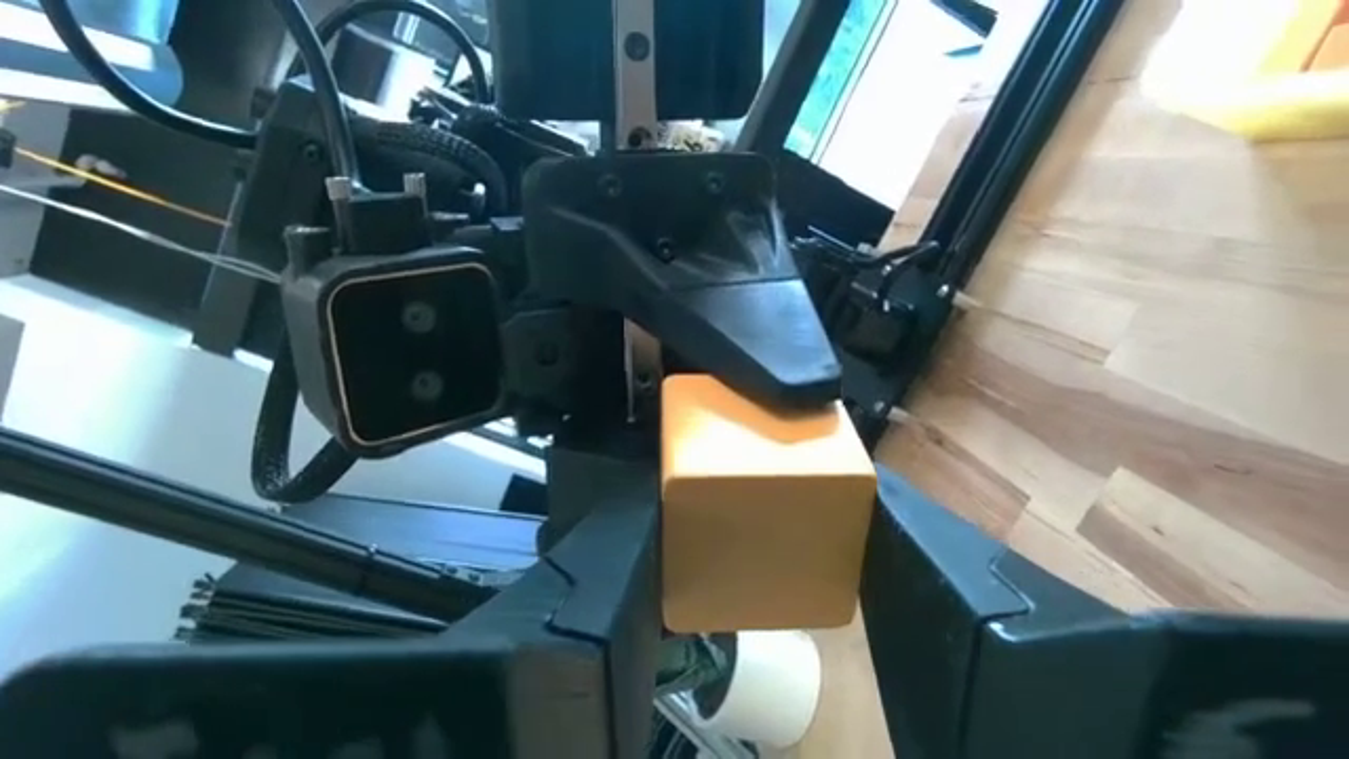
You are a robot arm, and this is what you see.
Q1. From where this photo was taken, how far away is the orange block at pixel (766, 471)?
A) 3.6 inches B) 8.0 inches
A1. A

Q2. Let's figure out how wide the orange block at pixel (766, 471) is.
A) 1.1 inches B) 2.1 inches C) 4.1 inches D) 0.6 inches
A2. A

